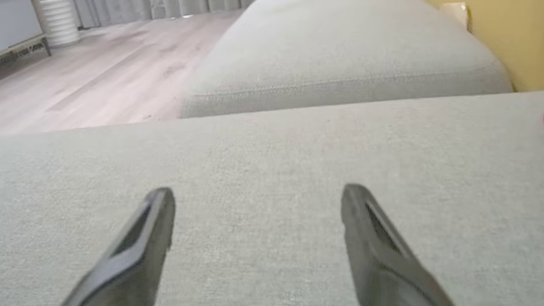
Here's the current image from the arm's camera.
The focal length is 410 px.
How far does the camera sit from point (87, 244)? 11 in
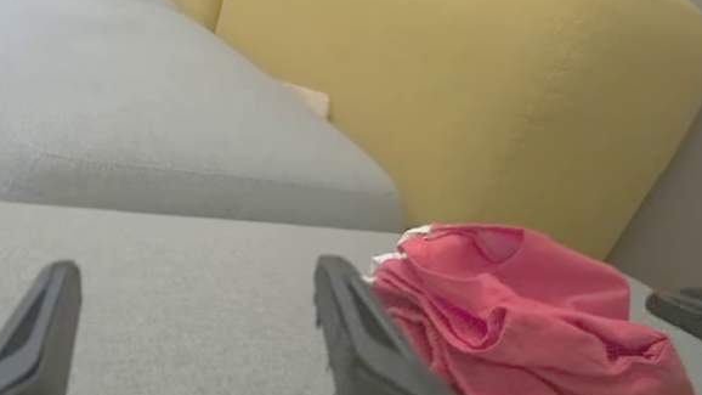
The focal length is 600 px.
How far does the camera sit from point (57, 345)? 3 in
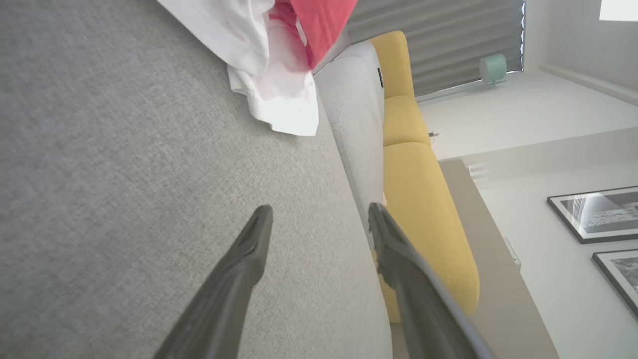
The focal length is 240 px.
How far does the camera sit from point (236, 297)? 3 in
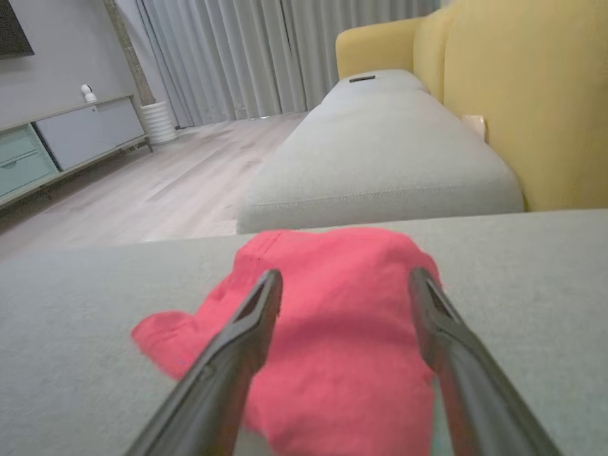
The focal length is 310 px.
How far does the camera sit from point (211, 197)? 68 in
